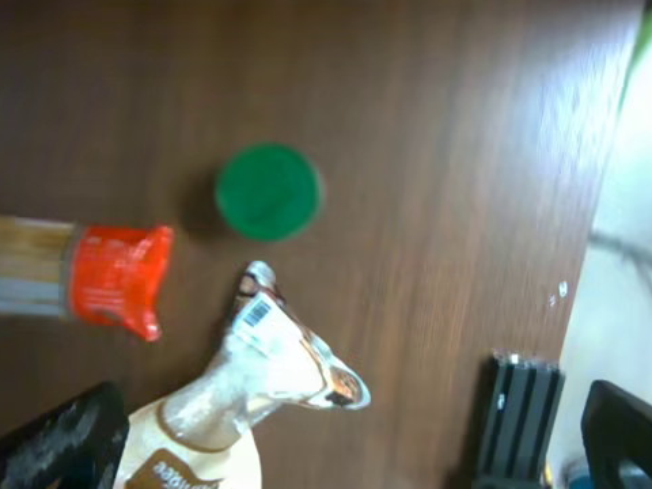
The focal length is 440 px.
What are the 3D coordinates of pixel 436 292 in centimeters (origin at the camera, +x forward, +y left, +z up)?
(38.2, -9.8, -4.2)

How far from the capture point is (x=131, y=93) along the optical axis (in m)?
0.380

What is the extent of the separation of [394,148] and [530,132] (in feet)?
0.379

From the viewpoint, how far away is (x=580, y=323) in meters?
0.975

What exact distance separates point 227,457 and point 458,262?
0.807 ft

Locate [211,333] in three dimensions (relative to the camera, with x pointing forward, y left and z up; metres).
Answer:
(0.402, 0.101, -0.079)

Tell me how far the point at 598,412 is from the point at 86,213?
0.414 meters

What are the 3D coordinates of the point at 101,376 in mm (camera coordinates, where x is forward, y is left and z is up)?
(416, 204, -121)

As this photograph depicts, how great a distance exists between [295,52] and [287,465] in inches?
14.49

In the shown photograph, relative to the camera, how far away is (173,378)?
0.410m

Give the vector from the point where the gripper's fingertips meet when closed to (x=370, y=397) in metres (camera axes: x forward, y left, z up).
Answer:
(0.304, -0.034, -0.104)

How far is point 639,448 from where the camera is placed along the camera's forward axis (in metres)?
0.067

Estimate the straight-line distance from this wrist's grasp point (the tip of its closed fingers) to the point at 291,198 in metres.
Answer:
0.216

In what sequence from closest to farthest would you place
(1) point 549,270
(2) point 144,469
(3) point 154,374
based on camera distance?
(2) point 144,469 < (1) point 549,270 < (3) point 154,374

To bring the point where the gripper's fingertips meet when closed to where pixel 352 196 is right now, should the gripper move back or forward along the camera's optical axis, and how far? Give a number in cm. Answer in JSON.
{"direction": "forward", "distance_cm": 28.2}

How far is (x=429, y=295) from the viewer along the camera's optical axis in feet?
1.257

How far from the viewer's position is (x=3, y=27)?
0.381m

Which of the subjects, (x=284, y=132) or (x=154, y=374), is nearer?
(x=284, y=132)

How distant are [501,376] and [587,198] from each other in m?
0.170

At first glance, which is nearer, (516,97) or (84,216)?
(516,97)

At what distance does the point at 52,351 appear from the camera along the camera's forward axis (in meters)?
0.416

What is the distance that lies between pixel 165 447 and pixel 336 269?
19.1 cm

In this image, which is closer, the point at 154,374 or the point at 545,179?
the point at 545,179

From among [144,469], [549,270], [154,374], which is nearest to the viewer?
[144,469]

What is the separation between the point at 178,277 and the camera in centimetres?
39.8

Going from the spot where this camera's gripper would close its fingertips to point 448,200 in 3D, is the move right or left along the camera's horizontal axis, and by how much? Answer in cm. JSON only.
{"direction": "right", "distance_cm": 9.9}

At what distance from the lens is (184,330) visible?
40.4 centimetres
